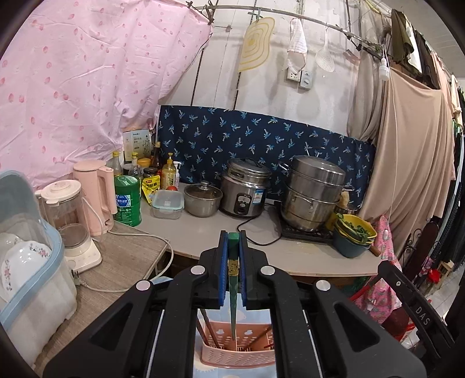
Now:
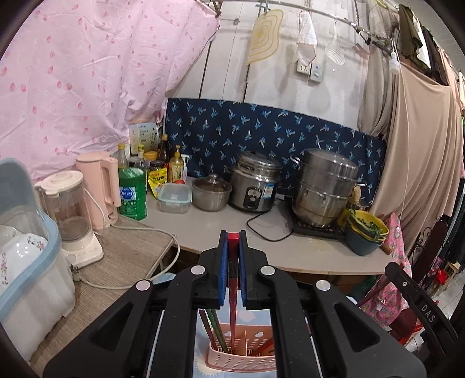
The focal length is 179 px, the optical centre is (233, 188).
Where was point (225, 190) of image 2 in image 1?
[215, 197]
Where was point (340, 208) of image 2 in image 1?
[328, 213]
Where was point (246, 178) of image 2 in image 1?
[236, 185]
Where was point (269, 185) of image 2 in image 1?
[258, 192]
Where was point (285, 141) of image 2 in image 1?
[274, 147]
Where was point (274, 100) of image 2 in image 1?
[264, 107]
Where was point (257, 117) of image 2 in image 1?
[248, 125]
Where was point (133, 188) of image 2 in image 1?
[128, 196]
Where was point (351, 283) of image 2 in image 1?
[341, 284]
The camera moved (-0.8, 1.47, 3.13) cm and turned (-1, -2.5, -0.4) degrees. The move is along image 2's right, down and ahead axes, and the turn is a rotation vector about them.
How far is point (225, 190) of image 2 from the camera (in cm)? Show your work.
Match in image 1: (215, 197)
Lens distortion: small
Without the rotation = (215, 197) rotated by (1, 2.5, 0.4) degrees = (223, 194)
Disparity in y = 194 - 190 = 4 px, too small to triangulate
Depth ≈ 80.1 cm
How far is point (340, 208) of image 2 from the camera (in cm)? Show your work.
Match in image 1: (328, 213)
Lens distortion: too large to triangulate
Depth ≈ 69.1 cm
